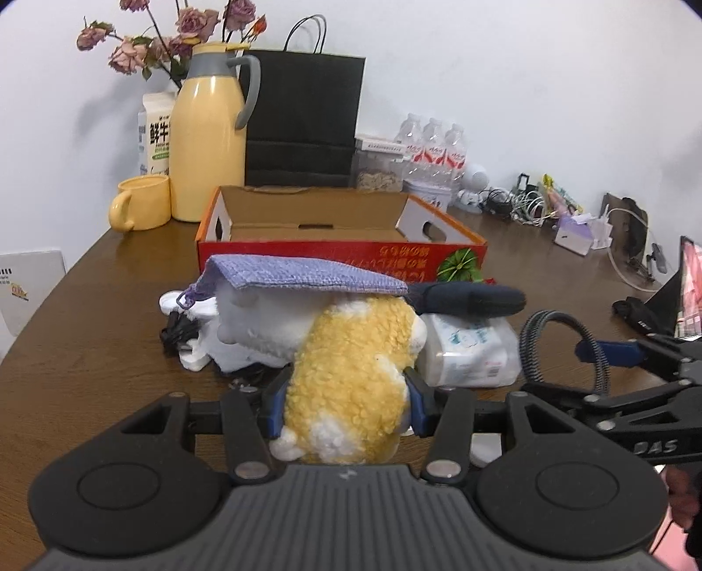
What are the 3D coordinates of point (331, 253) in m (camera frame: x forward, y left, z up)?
(0.318, 0.018, 0.040)

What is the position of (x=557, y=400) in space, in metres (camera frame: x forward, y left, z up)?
(0.140, -0.108, -0.056)

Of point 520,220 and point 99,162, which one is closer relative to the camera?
point 99,162

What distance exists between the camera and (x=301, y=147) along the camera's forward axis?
0.619 metres

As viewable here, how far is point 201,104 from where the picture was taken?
41.5cm

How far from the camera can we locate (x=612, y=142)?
85.5 cm

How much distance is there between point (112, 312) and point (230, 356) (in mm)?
164

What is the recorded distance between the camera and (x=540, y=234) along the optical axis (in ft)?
2.488

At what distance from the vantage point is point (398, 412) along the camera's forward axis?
0.379 feet

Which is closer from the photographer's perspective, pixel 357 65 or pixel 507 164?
pixel 357 65

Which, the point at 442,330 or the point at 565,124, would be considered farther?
the point at 565,124

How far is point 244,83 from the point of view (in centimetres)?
53.0

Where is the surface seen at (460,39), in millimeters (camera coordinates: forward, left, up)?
(628, -288, 664)

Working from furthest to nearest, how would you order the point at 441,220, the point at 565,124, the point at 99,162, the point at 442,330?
the point at 565,124
the point at 99,162
the point at 441,220
the point at 442,330

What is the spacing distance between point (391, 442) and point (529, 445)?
64 mm

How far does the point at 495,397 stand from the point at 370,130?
68.9cm

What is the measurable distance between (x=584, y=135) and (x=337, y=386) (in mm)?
1235

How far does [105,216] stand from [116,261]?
473mm

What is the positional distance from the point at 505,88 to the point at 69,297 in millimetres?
1062

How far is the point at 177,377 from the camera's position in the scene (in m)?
0.226

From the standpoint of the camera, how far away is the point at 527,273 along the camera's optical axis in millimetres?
511

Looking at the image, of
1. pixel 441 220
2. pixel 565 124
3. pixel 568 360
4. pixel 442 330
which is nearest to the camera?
pixel 442 330

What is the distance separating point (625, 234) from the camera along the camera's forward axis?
3.209 ft
